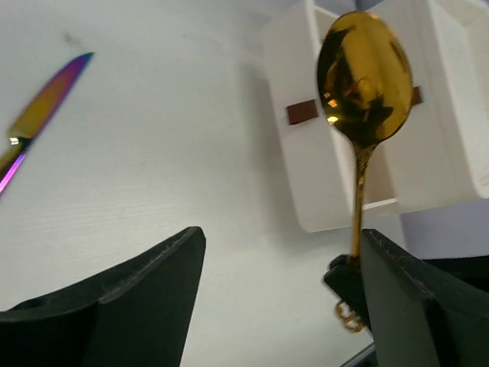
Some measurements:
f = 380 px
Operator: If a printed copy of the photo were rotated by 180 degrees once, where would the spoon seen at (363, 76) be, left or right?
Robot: left
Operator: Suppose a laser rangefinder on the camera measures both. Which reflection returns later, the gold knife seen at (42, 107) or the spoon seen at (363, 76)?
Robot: the gold knife
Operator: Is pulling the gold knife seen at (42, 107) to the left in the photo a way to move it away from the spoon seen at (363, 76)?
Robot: yes
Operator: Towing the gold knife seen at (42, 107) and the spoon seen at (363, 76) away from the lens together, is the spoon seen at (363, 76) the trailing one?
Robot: yes
